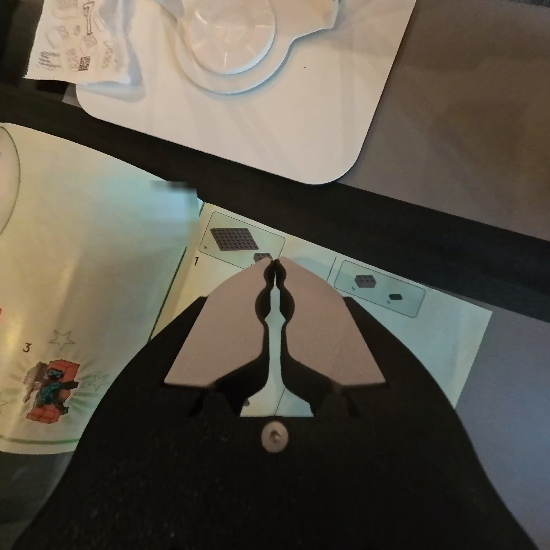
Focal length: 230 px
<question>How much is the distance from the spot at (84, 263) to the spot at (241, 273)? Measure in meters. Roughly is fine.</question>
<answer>0.10 metres</answer>
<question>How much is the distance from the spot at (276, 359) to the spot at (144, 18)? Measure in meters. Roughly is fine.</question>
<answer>0.27 metres</answer>
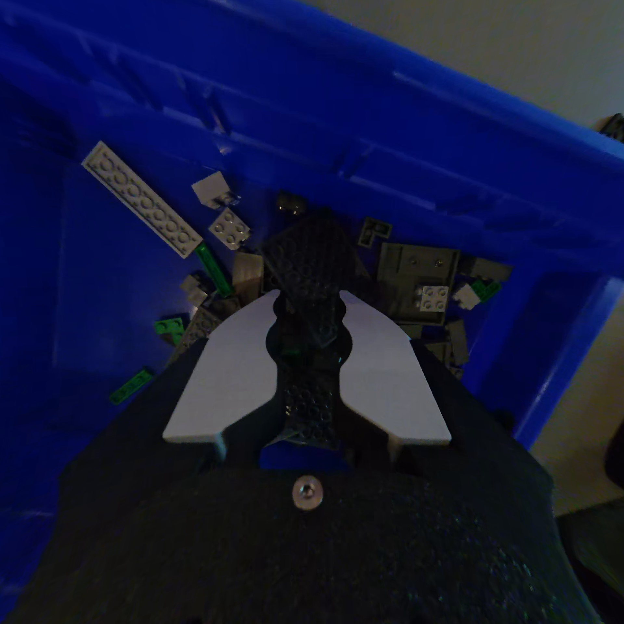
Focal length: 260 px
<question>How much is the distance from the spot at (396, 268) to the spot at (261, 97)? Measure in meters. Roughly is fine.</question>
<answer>0.12 metres</answer>
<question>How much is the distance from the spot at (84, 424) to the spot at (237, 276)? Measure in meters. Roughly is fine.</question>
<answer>0.15 metres</answer>
